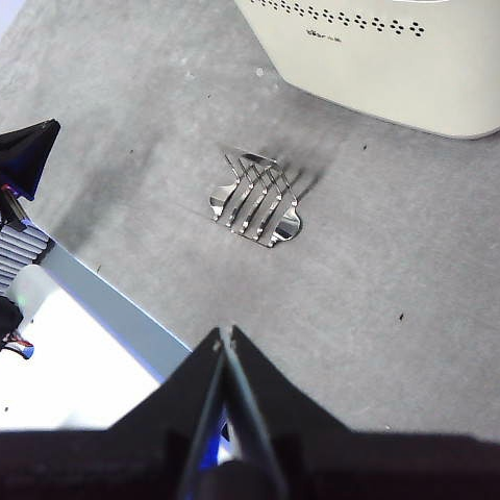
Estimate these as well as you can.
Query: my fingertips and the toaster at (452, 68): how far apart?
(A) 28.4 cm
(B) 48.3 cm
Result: A
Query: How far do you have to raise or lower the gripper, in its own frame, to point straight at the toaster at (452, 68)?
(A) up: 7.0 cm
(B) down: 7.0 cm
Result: A
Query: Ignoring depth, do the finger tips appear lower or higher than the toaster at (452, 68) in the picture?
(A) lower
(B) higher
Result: A
